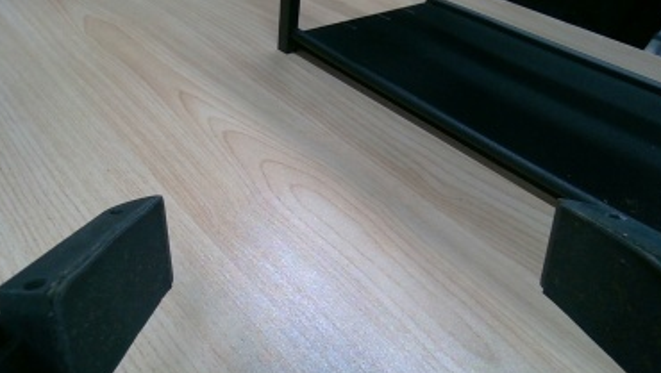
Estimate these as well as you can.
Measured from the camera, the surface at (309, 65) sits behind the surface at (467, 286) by 168 millimetres.
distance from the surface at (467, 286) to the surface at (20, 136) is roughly 298 millimetres
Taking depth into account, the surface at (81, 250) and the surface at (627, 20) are 1650 millimetres apart.
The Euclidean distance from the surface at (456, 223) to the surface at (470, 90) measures 168 millimetres.
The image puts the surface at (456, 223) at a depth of 250 millimetres.
